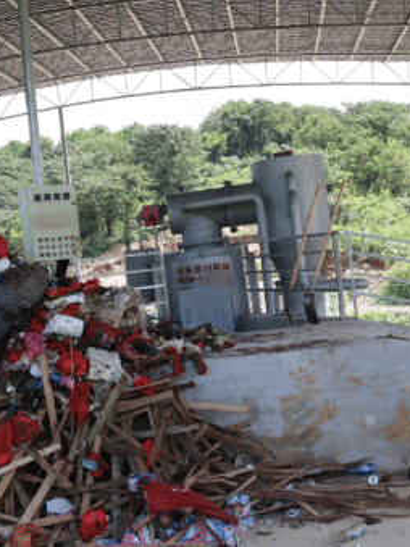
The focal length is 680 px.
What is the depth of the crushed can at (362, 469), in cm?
588.3
